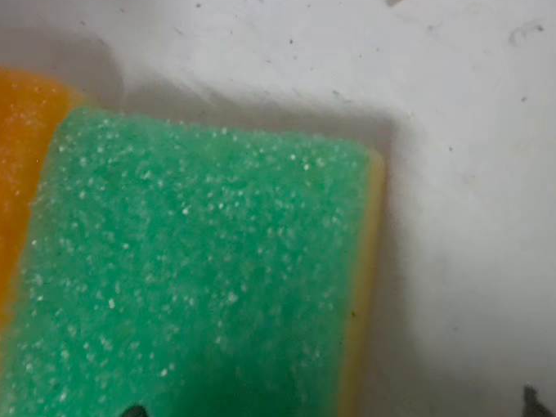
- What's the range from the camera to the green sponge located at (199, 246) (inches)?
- 4.4 inches
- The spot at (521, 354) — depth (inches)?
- 4.3 inches
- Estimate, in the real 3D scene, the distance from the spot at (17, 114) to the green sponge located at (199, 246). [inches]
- 2.0 inches
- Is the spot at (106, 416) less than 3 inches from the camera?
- no
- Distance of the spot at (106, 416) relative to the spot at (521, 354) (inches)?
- 3.2 inches
